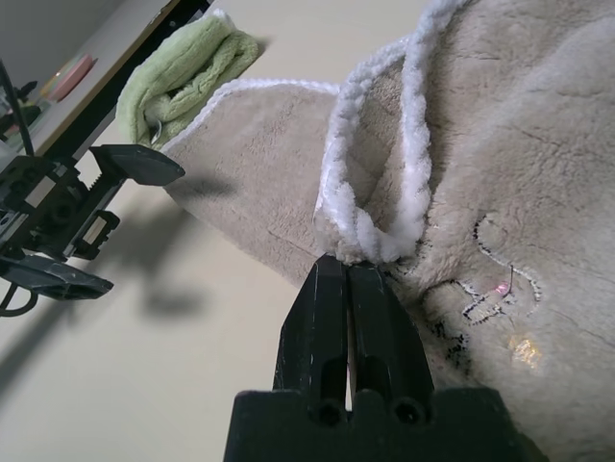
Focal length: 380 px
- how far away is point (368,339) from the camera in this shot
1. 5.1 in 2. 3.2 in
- 2.
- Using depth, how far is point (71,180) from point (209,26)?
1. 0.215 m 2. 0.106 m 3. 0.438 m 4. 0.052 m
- 1.
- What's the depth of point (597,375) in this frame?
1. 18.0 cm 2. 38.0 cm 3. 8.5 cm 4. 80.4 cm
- 3.
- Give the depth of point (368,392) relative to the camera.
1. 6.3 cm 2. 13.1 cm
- 1.
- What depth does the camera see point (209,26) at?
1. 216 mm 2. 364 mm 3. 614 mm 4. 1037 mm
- 2.
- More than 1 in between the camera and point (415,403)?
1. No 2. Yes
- 2.
